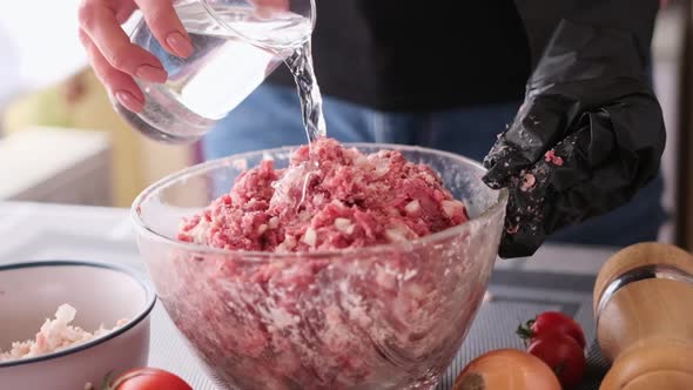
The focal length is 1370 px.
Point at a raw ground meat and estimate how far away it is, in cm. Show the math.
Pixel: (327, 204)
Opposite edges: (183, 223), (461, 202)
Size in the image = sqrt((461 - 183)^2 + (223 - 202)^2) = 279 px
Actual size ≈ 15.1 cm
Distance from the camera = focal length * actual size / size in the image = 1370 * 15.1 / 279 = 74.1 cm
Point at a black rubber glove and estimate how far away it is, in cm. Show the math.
Pixel: (577, 135)
Opposite edges: (518, 255), (626, 32)
Size in the image = sqrt((626 - 518)^2 + (255 - 32)^2) = 248 px
Actual size ≈ 14.4 cm
Distance from the camera = focal length * actual size / size in the image = 1370 * 14.4 / 248 = 79.5 cm
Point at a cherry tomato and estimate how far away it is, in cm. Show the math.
Pixel: (551, 327)
Opposite edges: (519, 327), (582, 328)
Size in the image = sqrt((582 - 519)^2 + (328 - 327)^2) = 63 px
Actual size ≈ 3.6 cm
Distance from the camera = focal length * actual size / size in the image = 1370 * 3.6 / 63 = 78.3 cm
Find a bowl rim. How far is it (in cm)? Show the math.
Pixel: (307, 255)
Opposite edges: (130, 213), (508, 199)
Size in the image = sqrt((508 - 130)^2 + (213 - 199)^2) = 378 px
Actual size ≈ 20.2 cm
Distance from the camera = focal length * actual size / size in the image = 1370 * 20.2 / 378 = 73.2 cm
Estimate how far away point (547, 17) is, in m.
0.918
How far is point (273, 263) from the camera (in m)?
0.682
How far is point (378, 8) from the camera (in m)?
1.037
